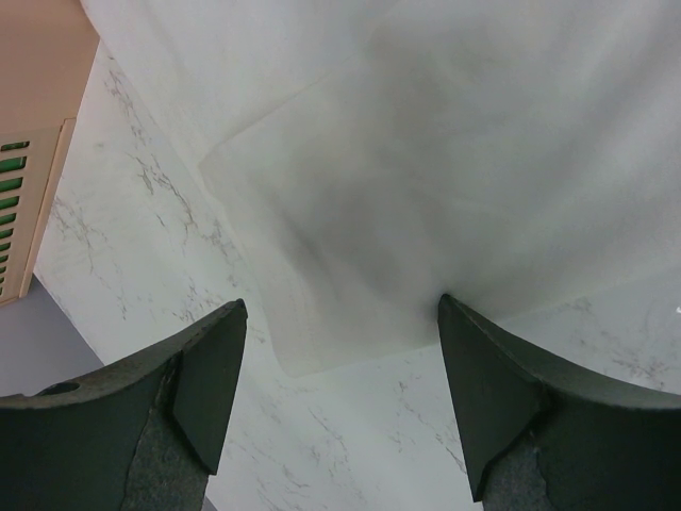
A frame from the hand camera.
Work out how far point (417, 34) is from the camera's viewpoint. Report lengths in centimeters. Format: JSON -> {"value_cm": 12.0}
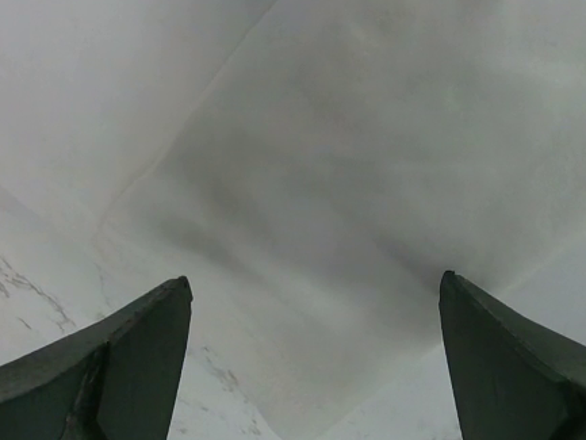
Work out how far point (571, 91) is from the camera's viewpoint. Report lengths in centimeters. Format: JSON -> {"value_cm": 11.8}
